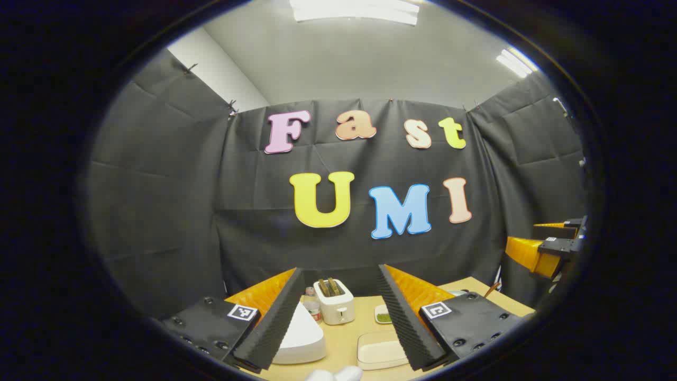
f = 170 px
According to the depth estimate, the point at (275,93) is 219.5 cm from the camera.
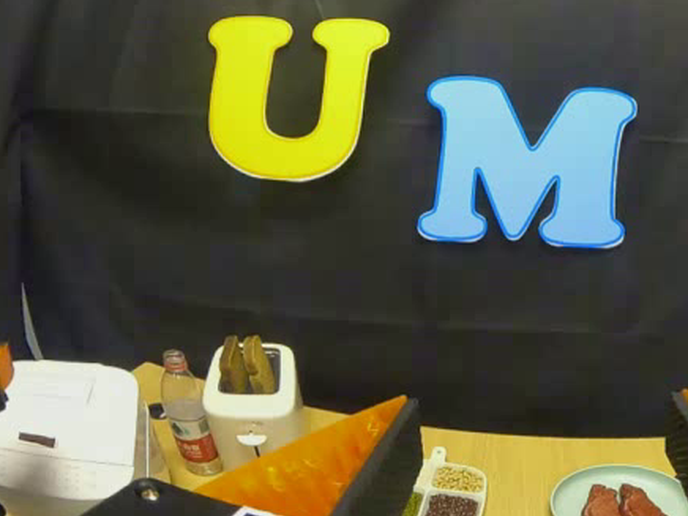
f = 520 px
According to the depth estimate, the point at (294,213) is 86.5 cm from the camera.
